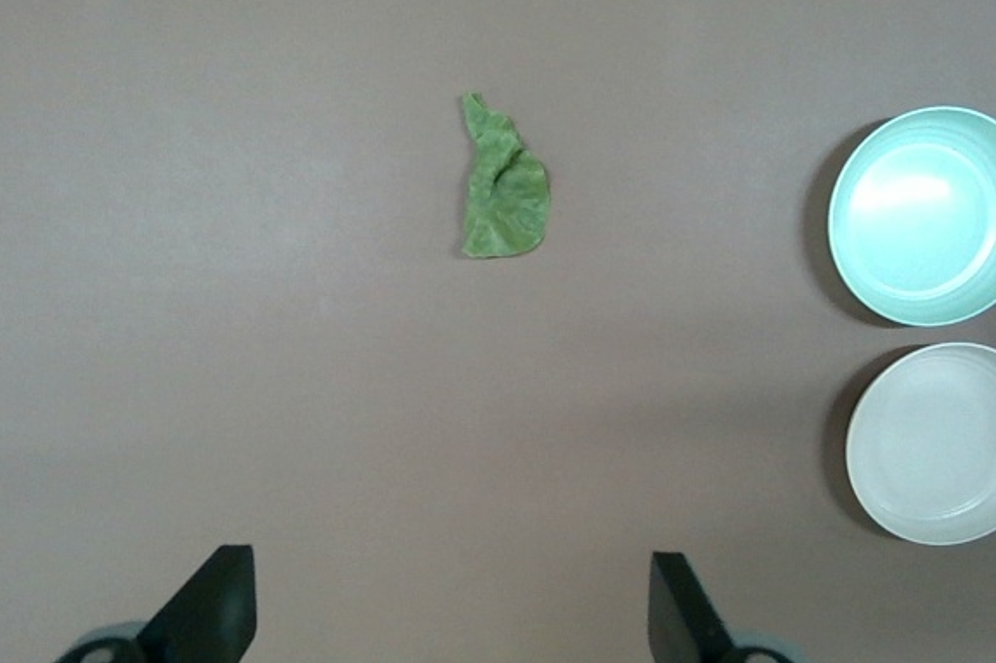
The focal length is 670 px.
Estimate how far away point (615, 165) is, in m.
0.622
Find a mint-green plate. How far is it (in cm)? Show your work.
Pixel: (934, 206)
Edges: (935, 108), (935, 324)
Span in the image = 324 - 108 = 216 px
True span ≈ 19.7 cm
Distance = focal length * true span / span in the image = 670 * 19.7 / 216 = 61.1 cm
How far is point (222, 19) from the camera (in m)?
0.600
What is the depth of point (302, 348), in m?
0.636
